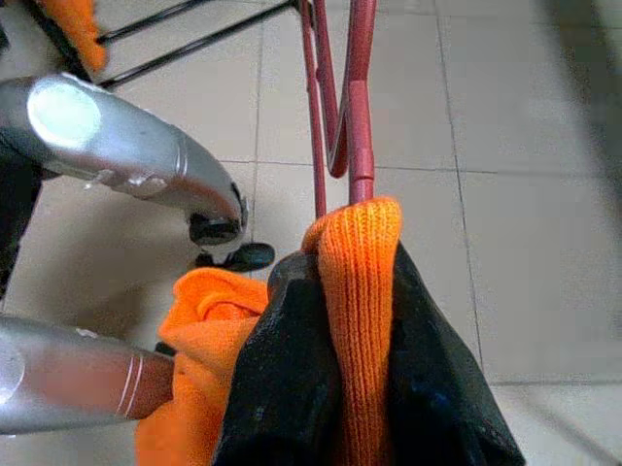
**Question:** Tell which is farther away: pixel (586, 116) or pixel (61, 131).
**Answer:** Pixel (586, 116) is further.

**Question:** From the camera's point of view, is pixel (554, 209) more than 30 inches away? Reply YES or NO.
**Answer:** YES.

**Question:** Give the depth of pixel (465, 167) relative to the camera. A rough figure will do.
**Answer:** The camera is 40 inches from pixel (465, 167).

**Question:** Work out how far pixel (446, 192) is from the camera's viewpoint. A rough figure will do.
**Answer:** Approximately 39 inches.

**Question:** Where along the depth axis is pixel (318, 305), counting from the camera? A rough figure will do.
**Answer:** It's roughly 3 inches from the lens.

